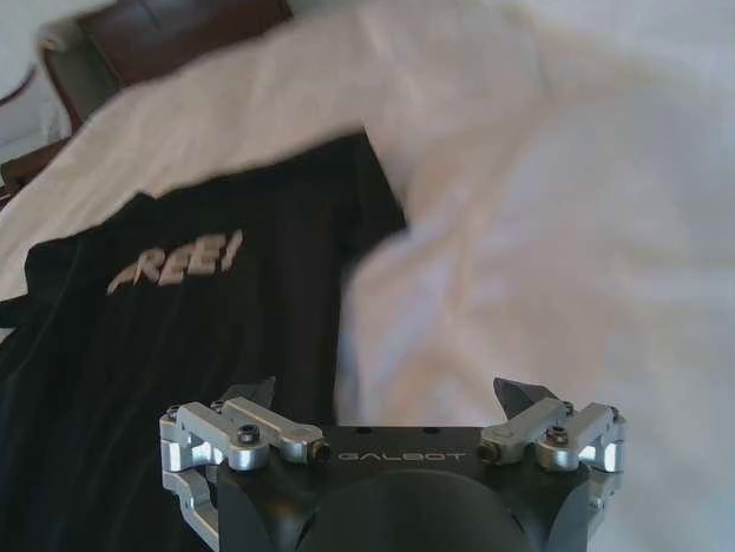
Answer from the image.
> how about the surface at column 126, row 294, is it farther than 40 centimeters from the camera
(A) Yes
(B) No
(A)
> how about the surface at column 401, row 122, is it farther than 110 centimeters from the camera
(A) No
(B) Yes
(A)
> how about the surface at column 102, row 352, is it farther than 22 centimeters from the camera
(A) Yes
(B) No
(A)
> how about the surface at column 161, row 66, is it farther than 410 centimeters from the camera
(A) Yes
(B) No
(B)
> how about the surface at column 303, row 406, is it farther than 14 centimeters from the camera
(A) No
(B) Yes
(B)
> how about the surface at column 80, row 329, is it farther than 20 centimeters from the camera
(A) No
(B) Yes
(B)
